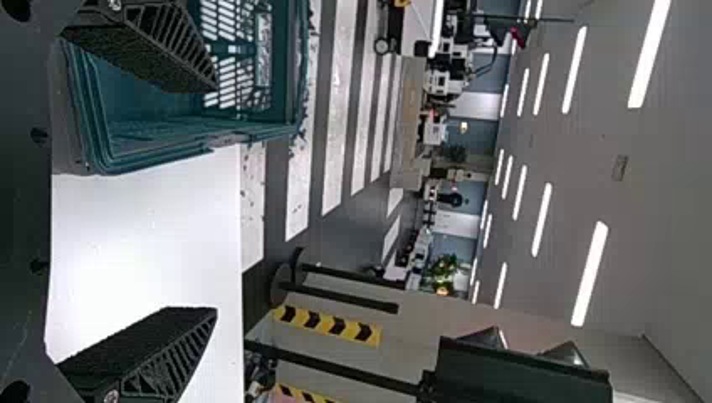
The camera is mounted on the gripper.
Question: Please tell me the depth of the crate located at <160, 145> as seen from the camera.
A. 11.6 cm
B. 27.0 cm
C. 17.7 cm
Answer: B. 27.0 cm

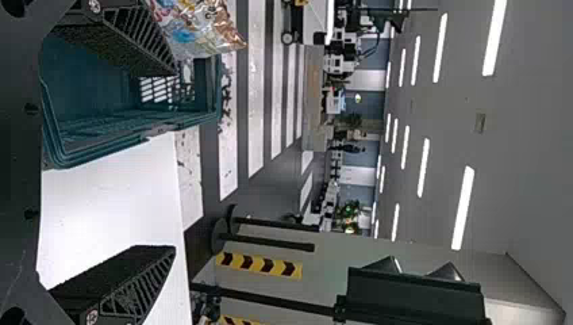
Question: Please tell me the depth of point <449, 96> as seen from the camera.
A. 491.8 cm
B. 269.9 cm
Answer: A. 491.8 cm

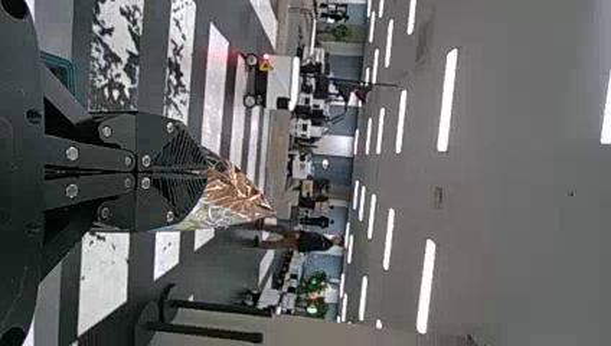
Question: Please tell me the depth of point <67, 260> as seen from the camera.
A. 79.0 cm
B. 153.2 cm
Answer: B. 153.2 cm

